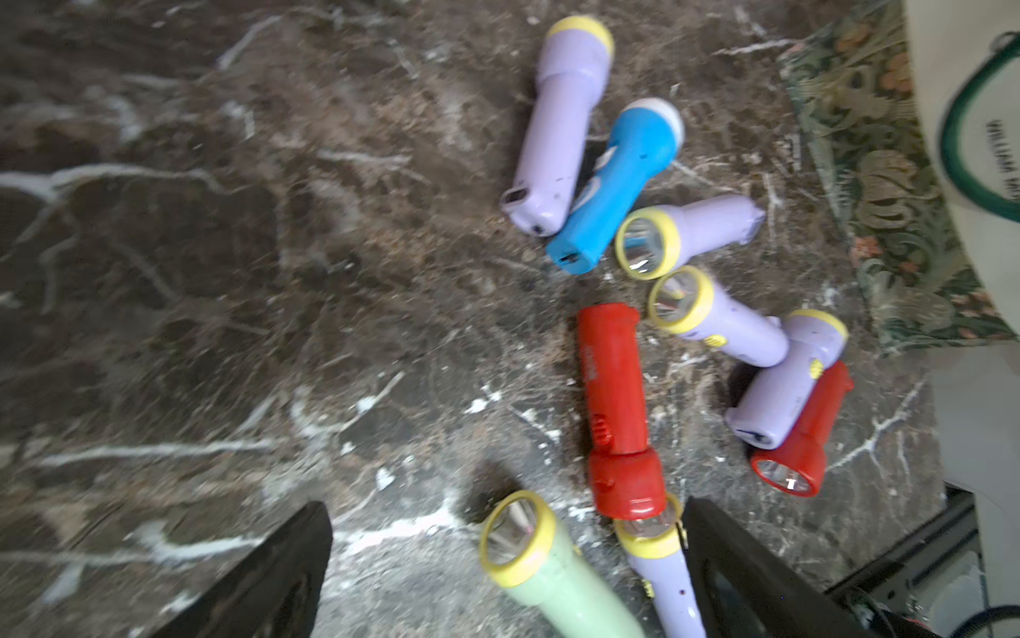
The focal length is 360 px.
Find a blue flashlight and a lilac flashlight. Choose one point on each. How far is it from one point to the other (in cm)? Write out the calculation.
Blue flashlight: pixel (646, 136), depth ≈ 23.0 cm
Lilac flashlight: pixel (575, 60), depth ≈ 21.3 cm
Offset in the image plane ≈ 6.0 cm
Depth offset = 23.0 - 21.3 = 1.7 cm
Distance = √(offset in the image plane² + depth offset²) = √(6.0² + 1.7²) = 6.2 cm
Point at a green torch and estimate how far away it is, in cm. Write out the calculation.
Pixel: (529, 554)
Opposite edges: (524, 604), (584, 559)
Apparent size = √((584 - 524)² + (604 - 559)²) = 75 px
Real size ≈ 3.9 cm
Distance from the camera = focal length × real size / apparent size = 360 × 3.9 / 75 = 18.7 cm
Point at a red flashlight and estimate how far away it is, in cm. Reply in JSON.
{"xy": [625, 468], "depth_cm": 21.1}
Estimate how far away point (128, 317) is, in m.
0.157
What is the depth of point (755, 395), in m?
0.286
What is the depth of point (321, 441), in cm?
18.2
